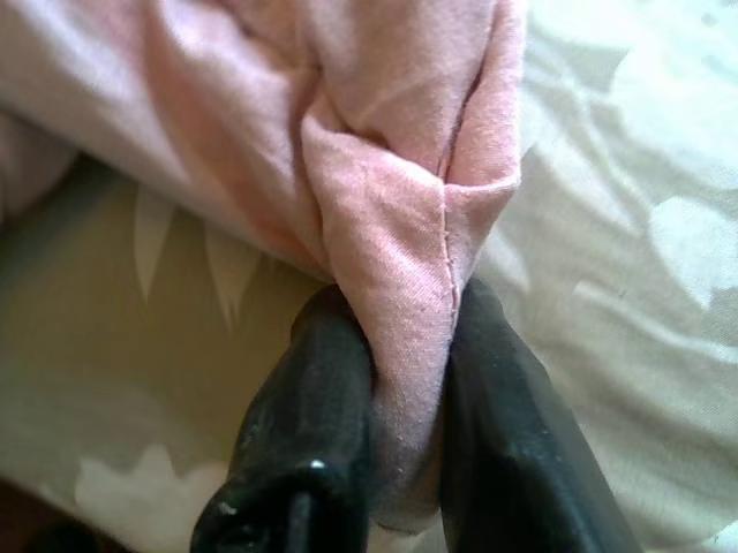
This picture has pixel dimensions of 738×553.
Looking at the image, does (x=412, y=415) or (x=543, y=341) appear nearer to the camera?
(x=412, y=415)

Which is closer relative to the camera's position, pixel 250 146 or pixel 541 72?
pixel 250 146

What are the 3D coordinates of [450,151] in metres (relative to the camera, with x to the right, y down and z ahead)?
(0.014, -0.019, 0.074)

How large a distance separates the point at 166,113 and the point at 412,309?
0.061 m

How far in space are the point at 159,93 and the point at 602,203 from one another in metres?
0.098

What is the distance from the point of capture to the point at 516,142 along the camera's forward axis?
0.073 meters

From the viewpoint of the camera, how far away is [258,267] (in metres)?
0.110

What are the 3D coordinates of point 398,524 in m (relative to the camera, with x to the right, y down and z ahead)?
(0.005, 0.042, 0.075)

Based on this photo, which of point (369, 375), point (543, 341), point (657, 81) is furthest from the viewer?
point (657, 81)

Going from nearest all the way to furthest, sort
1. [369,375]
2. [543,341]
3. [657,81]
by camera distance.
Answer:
[369,375] < [543,341] < [657,81]

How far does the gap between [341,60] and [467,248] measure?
0.119ft

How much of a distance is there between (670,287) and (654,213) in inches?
0.70

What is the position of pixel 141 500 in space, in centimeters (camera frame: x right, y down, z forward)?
(-5.9, 6.1, 12.2)

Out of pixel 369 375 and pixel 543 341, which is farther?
pixel 543 341

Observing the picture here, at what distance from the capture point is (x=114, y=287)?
114mm

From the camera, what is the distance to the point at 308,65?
0.080m

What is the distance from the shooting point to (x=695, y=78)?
0.393 feet

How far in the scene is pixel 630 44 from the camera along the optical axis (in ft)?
0.397

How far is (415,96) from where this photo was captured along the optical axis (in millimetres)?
71

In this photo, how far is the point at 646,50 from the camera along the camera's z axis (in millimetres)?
121

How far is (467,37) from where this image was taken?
7.1cm

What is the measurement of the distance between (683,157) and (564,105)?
3.2 cm

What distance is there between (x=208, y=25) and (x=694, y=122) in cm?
11.7
